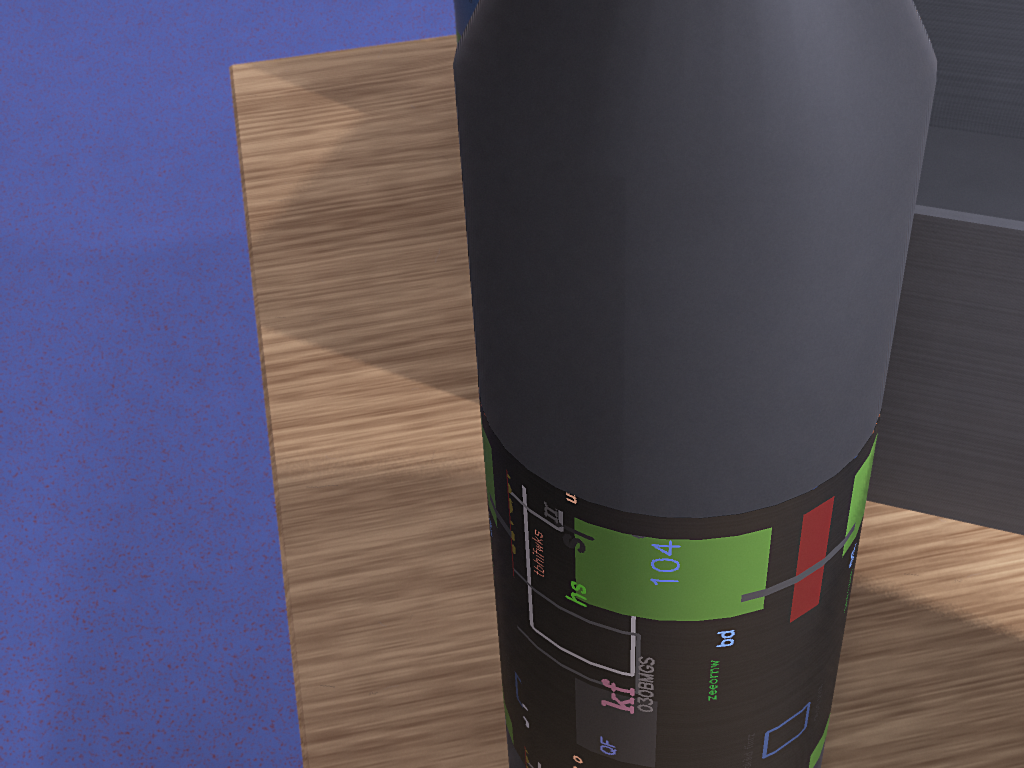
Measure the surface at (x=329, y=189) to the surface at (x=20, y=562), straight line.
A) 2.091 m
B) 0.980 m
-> B
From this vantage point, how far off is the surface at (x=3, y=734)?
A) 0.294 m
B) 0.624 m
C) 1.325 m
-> C
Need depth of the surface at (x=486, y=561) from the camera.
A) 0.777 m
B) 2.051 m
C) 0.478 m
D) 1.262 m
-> C
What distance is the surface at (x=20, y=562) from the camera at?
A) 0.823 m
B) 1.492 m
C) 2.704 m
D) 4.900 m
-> B
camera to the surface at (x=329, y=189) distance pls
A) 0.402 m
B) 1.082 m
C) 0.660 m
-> C
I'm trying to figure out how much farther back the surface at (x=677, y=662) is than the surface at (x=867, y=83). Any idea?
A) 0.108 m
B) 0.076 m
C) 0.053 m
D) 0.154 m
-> B
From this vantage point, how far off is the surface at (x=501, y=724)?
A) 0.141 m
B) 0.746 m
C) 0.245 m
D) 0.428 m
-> D
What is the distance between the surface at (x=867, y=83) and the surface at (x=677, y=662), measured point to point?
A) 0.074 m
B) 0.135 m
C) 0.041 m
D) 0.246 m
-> B
